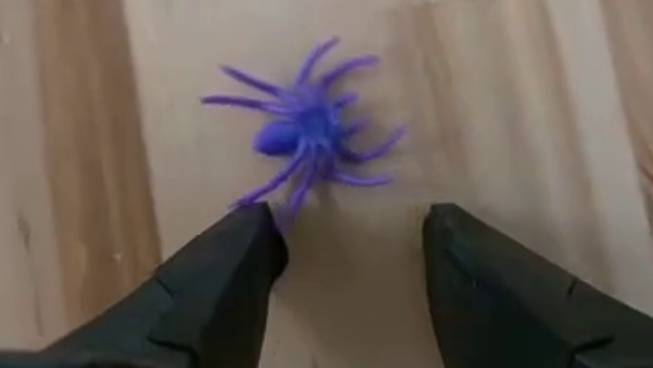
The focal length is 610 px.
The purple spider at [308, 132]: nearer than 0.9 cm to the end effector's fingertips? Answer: no
